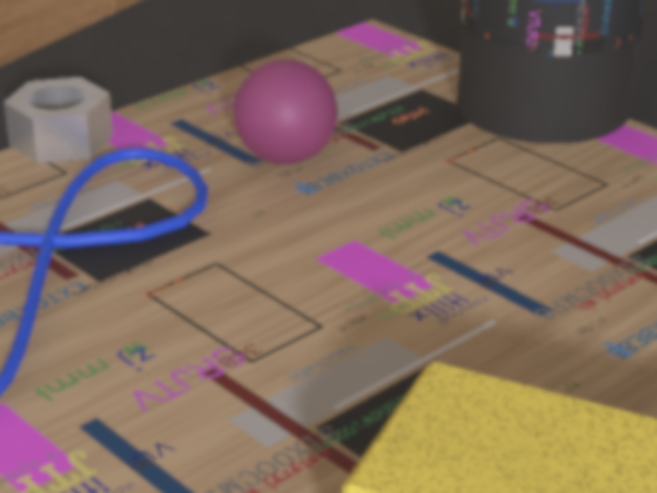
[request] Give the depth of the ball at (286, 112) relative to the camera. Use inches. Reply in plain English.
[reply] Approximately 22.8 in.
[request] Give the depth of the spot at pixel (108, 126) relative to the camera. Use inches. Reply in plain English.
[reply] Approximately 24.5 in.
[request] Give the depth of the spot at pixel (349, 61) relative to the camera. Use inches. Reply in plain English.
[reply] Approximately 27.5 in.
